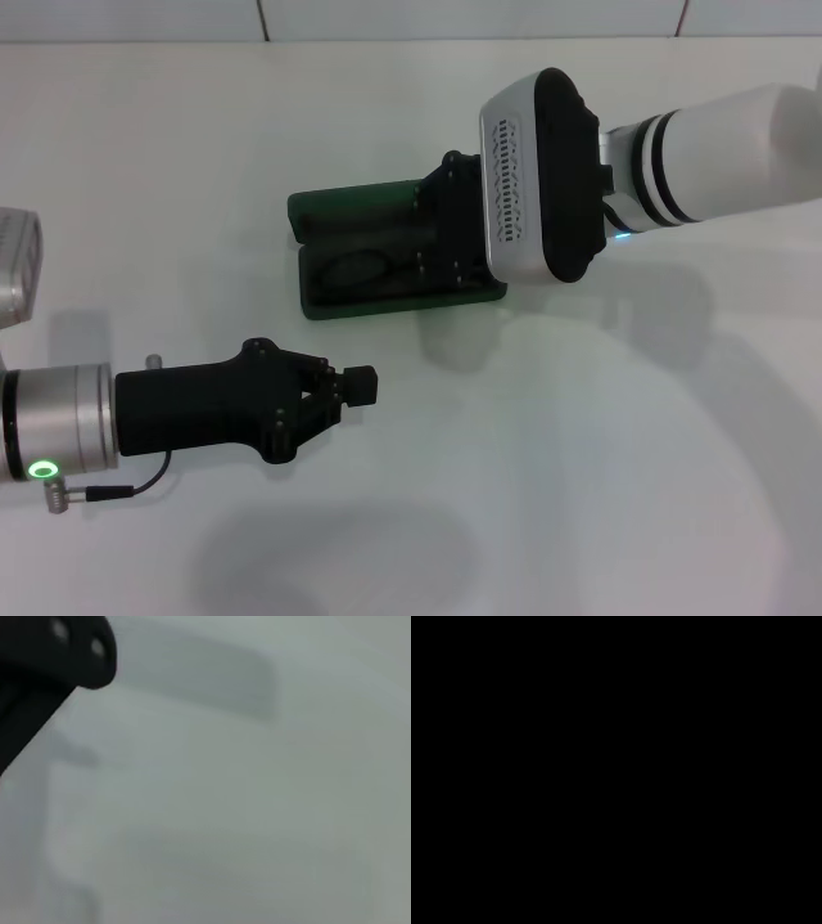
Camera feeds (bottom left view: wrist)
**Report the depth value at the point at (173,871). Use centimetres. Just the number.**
30

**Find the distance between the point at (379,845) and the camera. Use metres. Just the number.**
0.36

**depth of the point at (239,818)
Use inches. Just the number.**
13

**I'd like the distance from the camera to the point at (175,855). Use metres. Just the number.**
0.31

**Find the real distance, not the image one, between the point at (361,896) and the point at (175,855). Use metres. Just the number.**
0.08

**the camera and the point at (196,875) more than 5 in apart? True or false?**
True.

